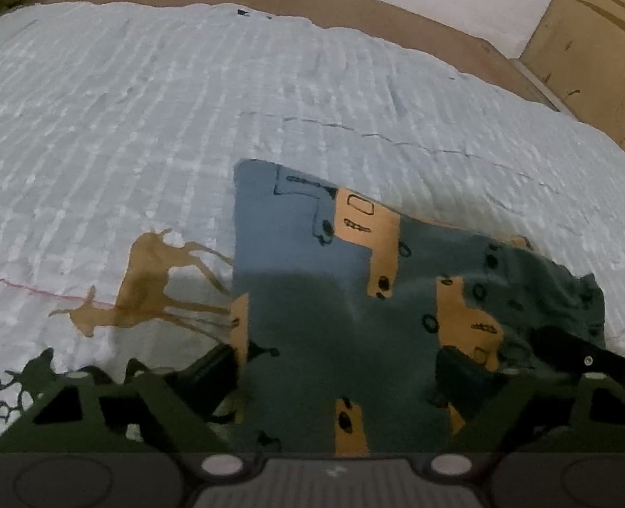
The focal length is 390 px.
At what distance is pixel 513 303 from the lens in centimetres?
18.8

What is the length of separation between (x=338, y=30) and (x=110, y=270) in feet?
1.649

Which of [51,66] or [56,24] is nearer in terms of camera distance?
[51,66]

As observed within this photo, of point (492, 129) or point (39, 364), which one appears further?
point (492, 129)

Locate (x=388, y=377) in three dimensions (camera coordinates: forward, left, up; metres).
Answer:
(0.158, -0.032, -0.052)

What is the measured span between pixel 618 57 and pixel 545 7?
462 mm

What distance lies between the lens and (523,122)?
0.484 meters

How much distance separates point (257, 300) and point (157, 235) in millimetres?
80

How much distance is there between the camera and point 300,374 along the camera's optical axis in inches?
5.60

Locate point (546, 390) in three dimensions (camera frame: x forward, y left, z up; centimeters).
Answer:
(7.8, -5.6, -3.3)

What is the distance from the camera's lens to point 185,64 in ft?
1.130

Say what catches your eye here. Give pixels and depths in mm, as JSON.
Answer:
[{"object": "pale blue bedspread", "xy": [123, 114], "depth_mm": 273}]

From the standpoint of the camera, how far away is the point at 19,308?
5.77 inches

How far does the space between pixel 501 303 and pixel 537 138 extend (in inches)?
15.73

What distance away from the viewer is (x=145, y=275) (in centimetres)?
18.0

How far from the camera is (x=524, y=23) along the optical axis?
111.2 centimetres

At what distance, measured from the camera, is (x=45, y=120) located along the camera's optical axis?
0.808 ft

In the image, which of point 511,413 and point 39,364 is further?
point 39,364
